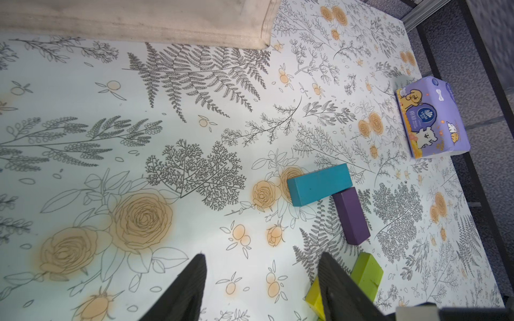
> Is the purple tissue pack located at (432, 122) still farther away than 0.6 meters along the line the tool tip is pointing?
no
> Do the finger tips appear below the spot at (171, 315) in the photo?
no
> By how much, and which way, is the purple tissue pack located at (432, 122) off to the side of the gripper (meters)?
right: 0.308 meters
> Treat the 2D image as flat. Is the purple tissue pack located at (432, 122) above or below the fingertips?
above
